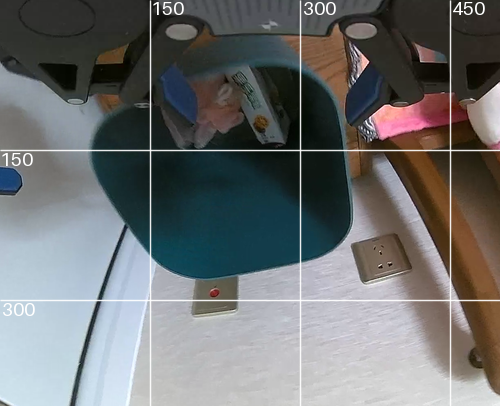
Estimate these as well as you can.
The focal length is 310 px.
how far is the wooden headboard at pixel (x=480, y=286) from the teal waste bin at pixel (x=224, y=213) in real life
~33.6 cm
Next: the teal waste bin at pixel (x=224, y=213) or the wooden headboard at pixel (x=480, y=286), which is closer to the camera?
the wooden headboard
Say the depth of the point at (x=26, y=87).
~38.8 cm
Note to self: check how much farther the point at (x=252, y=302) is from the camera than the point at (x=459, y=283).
~18.3 cm
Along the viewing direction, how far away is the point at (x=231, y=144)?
~51.4 cm
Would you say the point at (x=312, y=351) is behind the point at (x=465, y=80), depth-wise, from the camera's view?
yes
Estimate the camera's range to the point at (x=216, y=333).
~45.0 cm
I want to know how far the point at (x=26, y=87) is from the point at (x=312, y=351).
~60.2 cm
